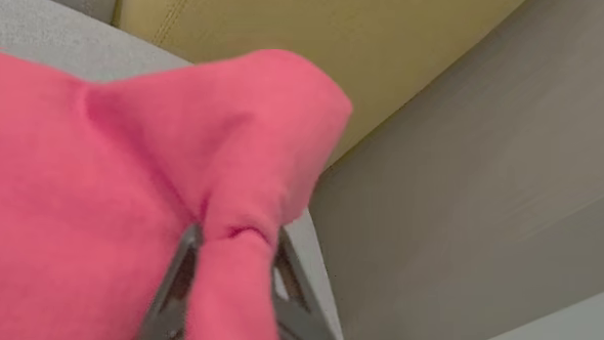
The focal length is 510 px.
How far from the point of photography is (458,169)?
540 mm

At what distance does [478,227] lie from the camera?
51.3cm

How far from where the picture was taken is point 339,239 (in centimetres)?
63.3

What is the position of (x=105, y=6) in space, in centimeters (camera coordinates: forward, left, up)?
(47.0, 18.8, 15.8)

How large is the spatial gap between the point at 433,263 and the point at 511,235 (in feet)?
0.27

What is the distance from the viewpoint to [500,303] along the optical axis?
609mm

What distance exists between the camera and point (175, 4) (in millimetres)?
432

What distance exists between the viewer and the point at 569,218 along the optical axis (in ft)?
1.53

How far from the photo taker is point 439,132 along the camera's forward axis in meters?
0.56

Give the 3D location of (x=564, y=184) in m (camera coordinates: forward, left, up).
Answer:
(0.470, -0.225, -0.014)

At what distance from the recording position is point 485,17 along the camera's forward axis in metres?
0.49

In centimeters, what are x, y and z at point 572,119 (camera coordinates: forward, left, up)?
(47.6, -23.3, 4.3)

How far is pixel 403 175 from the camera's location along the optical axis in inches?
23.01

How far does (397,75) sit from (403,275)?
8.32 inches
